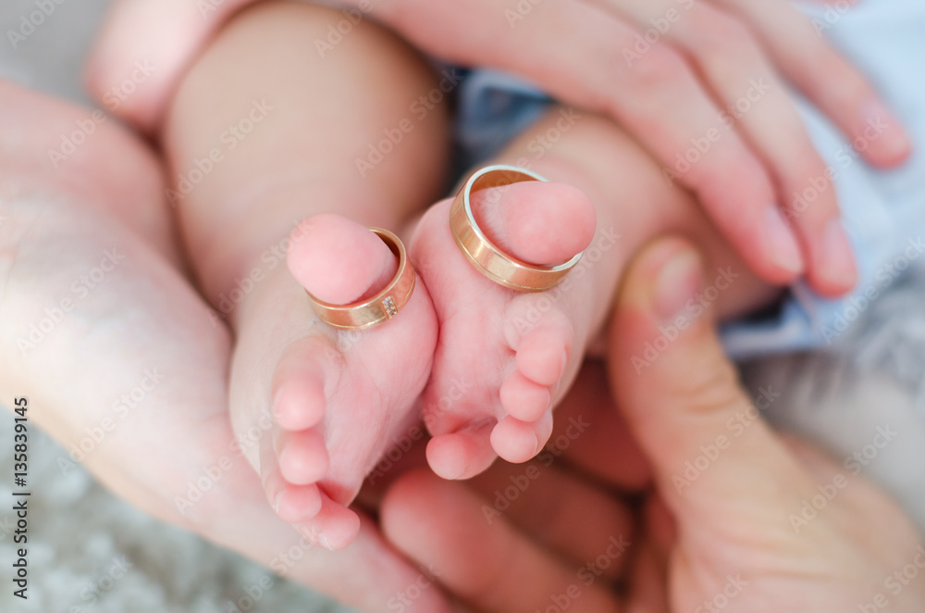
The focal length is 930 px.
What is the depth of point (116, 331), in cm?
15.7
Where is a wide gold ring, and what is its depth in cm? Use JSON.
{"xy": [487, 249], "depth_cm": 14.0}
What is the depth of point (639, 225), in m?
0.190
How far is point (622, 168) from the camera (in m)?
0.189
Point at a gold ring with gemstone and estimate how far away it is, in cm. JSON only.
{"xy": [377, 301], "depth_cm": 13.4}
